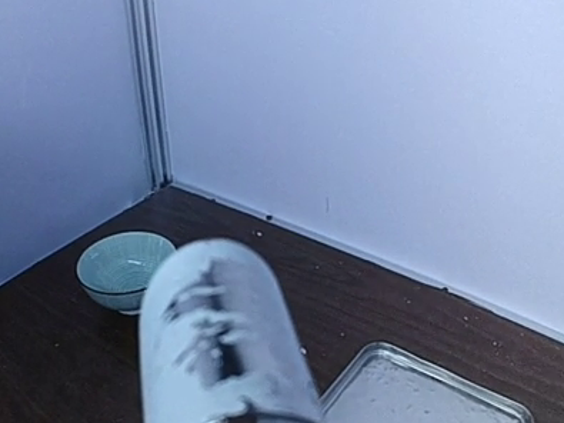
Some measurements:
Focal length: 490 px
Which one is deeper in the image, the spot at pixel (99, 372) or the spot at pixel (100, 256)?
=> spot at pixel (100, 256)
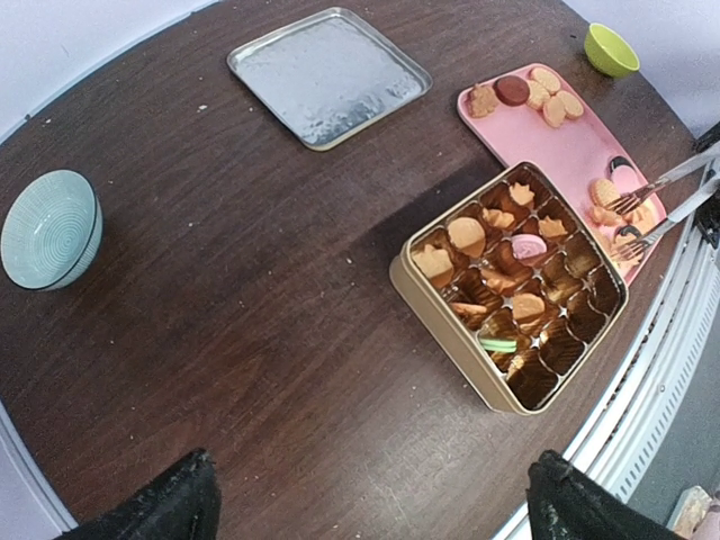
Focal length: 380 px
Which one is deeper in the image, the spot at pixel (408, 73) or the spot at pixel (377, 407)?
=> spot at pixel (408, 73)
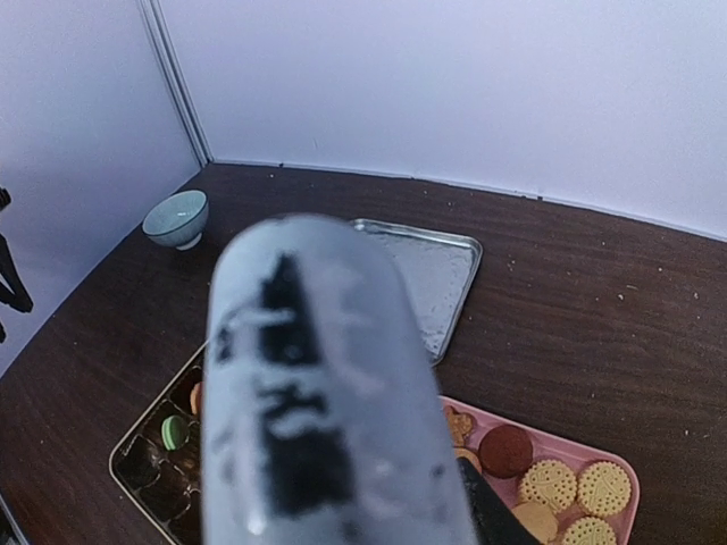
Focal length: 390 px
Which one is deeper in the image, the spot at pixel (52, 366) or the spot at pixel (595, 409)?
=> spot at pixel (52, 366)
